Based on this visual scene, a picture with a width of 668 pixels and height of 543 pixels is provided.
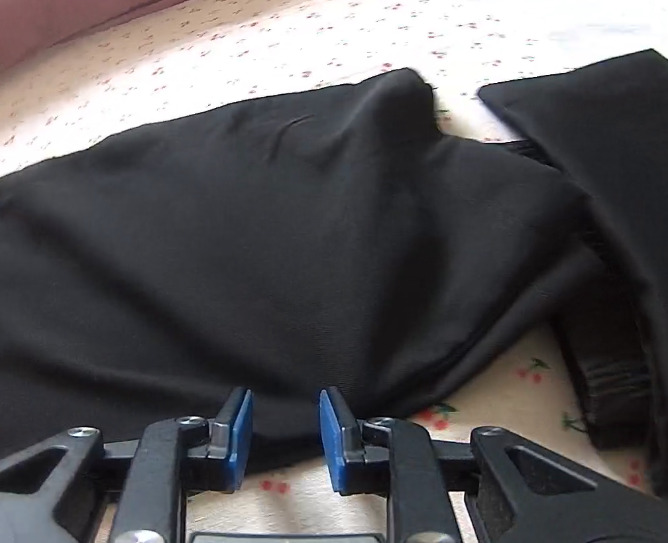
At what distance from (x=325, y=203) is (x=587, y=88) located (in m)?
0.183

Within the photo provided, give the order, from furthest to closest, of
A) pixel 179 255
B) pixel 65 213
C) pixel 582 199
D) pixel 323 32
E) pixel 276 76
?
pixel 323 32 > pixel 276 76 > pixel 65 213 > pixel 179 255 > pixel 582 199

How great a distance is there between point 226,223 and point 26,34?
527mm

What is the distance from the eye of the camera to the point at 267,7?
48.6 centimetres

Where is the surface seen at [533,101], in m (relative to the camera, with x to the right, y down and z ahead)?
(0.114, -0.095, 0.252)

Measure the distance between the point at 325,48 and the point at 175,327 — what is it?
0.284 metres

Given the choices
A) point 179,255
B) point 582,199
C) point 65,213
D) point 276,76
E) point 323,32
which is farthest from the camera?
point 323,32

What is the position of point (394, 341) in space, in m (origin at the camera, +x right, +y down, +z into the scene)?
(0.022, 0.025, 0.174)

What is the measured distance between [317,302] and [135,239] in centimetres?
10.4

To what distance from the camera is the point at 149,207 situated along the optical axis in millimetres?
244

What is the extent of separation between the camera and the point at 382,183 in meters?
0.216

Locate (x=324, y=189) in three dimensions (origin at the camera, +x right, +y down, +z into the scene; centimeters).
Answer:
(-0.4, -3.8, 22.7)

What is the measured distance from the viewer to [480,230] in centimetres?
19.2

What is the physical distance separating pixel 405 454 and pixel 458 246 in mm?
122

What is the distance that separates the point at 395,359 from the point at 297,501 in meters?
0.059

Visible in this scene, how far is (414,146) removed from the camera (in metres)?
0.239

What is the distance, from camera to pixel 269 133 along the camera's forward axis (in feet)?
0.879

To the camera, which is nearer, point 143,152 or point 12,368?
point 12,368

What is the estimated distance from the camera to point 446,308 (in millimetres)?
179

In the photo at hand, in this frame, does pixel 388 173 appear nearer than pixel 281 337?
No

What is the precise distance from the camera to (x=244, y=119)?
0.936 feet

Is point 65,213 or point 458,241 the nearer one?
point 458,241

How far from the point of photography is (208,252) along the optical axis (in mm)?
217
